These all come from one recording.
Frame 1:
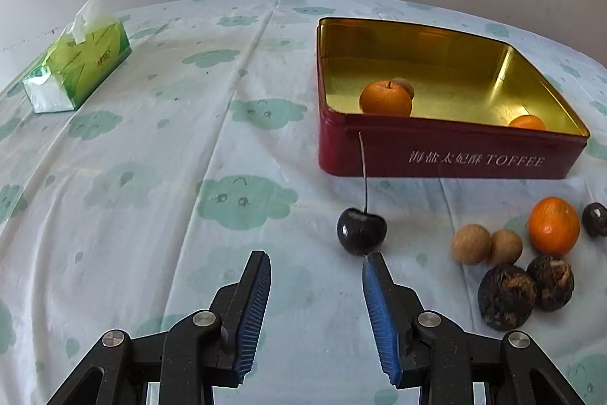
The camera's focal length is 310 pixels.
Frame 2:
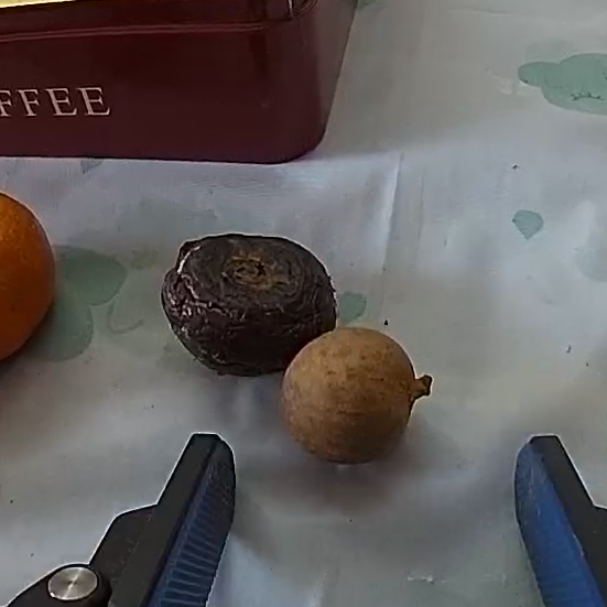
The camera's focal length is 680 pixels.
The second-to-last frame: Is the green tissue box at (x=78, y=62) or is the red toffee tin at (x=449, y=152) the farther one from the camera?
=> The green tissue box is the farther one.
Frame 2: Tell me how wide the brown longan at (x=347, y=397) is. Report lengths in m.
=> Approximately 0.023 m.
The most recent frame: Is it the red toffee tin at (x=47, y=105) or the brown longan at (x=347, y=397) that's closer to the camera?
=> The brown longan is closer to the camera.
